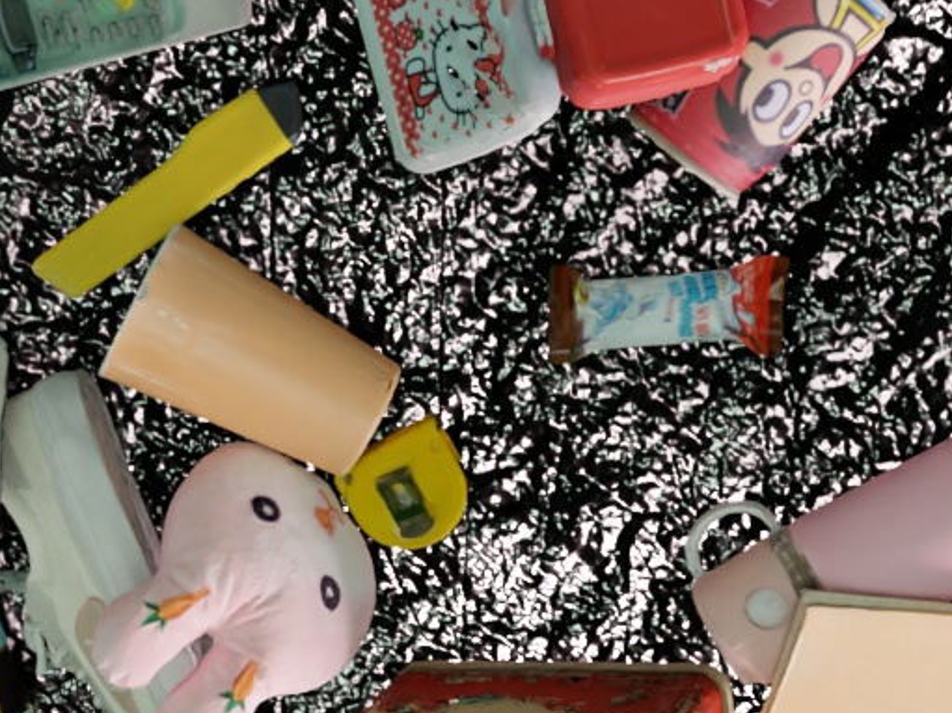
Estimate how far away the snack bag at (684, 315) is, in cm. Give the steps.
Edge pixels: (548, 317), (783, 306)
True span ≈ 10.5 cm
Apparent span = sqrt((783 - 548)^2 + (317 - 306)^2) = 235 px
Focal length ≈ 1710 px
Depth = focal length * true span / apparent span = 1710 * 10.5 / 235 = 76.4 cm
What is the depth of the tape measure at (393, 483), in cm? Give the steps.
Edge pixels: (350, 514), (458, 455)
True span ≈ 5.9 cm
Apparent span = sqrt((458 - 350)^2 + (514 - 455)^2) = 123 px
Depth = focal length * true span / apparent span = 1710 * 5.9 / 123 = 82.0 cm
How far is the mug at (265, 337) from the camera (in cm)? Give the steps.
Edge pixels: (136, 297), (383, 418)
True span ≈ 12.6 cm
Apparent span = sqrt((383 - 136)^2 + (418 - 297)^2) = 275 px
Depth = focal length * true span / apparent span = 1710 * 12.6 / 275 = 78.3 cm
